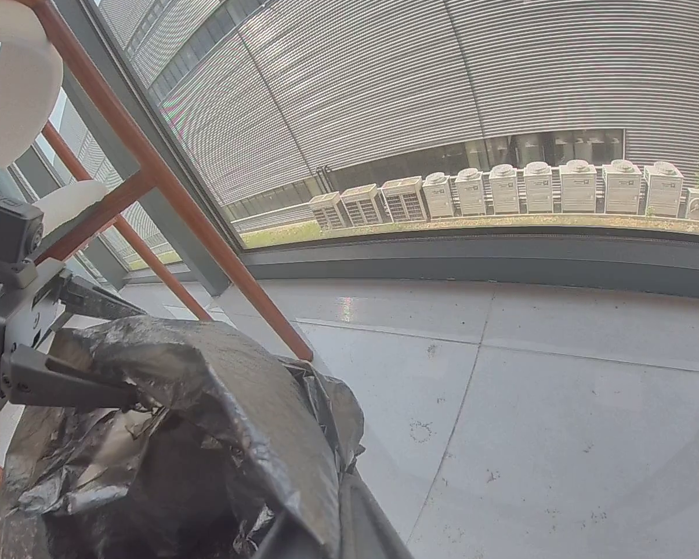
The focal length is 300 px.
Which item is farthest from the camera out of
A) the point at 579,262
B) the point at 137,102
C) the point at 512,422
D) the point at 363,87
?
the point at 137,102

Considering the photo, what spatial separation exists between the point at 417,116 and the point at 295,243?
47.0cm

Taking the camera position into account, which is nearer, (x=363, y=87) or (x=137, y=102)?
(x=363, y=87)

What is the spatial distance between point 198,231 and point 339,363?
30.1 centimetres

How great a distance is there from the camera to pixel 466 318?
1.535ft

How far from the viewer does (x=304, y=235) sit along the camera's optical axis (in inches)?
32.25

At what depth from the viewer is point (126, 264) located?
172.1cm

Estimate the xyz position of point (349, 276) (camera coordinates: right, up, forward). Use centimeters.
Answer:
(0.0, 0.6, 68.4)

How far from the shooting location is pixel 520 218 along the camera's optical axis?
511 mm

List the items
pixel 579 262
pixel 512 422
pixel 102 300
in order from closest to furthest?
pixel 102 300, pixel 512 422, pixel 579 262

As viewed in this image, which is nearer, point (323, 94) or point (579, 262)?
point (579, 262)

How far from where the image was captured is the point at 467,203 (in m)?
0.556

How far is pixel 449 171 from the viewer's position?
54.0 cm

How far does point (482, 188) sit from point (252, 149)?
543 millimetres

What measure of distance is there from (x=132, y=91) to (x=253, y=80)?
41.1 centimetres

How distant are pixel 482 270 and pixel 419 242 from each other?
0.487ft

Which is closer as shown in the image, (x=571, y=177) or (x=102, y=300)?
(x=102, y=300)

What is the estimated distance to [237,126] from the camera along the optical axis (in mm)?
685

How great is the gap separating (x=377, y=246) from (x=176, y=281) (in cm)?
47.1

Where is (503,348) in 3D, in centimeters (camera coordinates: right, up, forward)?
(22.1, -9.3, 39.5)

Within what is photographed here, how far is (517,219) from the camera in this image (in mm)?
514

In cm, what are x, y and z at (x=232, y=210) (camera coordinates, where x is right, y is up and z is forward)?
(-35.9, 22.2, 89.9)

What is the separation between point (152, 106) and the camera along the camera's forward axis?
707 mm
